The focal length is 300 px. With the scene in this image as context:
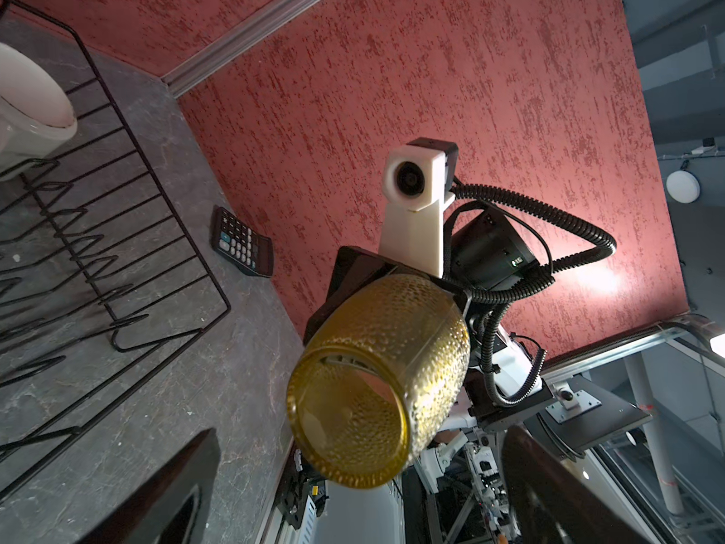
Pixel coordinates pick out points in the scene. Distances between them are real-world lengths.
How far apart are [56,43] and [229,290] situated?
0.420 m

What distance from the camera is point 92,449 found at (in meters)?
0.295

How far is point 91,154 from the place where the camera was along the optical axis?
1.378 ft

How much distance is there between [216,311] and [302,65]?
543 millimetres

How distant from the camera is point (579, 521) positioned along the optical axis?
6.5 centimetres

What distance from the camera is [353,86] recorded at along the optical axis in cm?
69.9

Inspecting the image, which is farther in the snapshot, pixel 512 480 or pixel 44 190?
pixel 44 190

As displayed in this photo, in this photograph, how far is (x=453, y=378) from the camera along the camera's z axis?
0.421ft

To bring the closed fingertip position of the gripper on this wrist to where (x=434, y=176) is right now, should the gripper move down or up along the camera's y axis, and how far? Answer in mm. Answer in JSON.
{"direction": "up", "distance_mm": 103}

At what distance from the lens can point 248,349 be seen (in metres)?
0.582

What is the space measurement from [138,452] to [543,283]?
439mm

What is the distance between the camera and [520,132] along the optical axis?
0.701 metres

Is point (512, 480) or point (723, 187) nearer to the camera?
point (512, 480)

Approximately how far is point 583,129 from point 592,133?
20 millimetres

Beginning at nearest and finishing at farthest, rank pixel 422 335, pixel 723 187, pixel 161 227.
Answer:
pixel 422 335 → pixel 161 227 → pixel 723 187

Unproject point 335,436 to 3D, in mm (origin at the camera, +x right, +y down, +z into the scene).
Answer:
(-10, 55, 110)

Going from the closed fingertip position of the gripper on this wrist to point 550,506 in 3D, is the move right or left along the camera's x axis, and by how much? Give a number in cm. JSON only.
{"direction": "right", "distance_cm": 4.7}

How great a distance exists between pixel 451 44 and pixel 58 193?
0.732 meters

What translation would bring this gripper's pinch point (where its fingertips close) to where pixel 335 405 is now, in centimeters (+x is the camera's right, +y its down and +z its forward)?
(-0.8, -0.5, 1.6)

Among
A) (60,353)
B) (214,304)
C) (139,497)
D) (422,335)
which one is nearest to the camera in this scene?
(139,497)

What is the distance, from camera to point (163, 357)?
16.07 inches

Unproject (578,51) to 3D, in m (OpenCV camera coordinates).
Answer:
(0.461, -0.440, 0.652)

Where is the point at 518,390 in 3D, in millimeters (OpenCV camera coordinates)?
(215, 152, 426)

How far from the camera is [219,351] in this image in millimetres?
505

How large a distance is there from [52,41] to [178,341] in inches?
17.30

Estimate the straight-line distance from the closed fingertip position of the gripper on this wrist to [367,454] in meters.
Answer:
0.015

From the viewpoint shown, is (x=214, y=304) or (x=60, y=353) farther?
(x=214, y=304)
